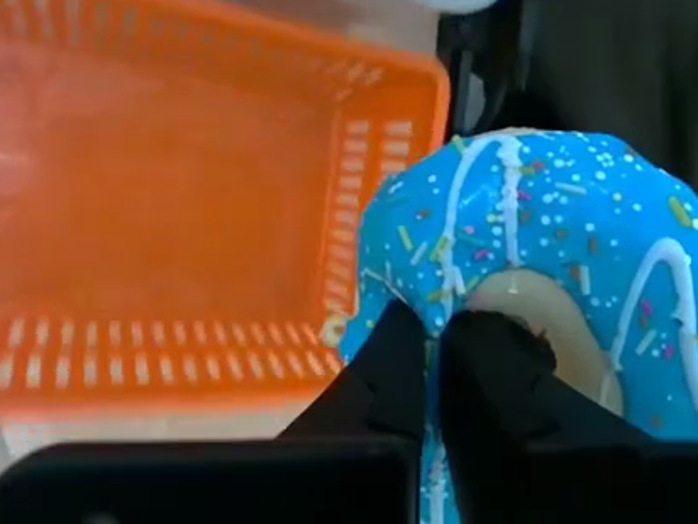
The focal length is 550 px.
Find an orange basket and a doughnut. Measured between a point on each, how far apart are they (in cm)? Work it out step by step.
Orange basket: pixel (117, 148), depth ≈ 19.0 cm
Doughnut: pixel (534, 226), depth ≈ 9.7 cm
Difference across the image ≈ 12.0 cm
Depth difference = 19.0 − 9.7 = 9.3 cm
Total distance = √(difference across the image² + depth difference²) = √(12.0² + 9.3²) = 15.2 cm
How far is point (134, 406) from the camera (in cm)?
15.2
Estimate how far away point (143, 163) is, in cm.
19.4
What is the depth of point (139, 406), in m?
0.153
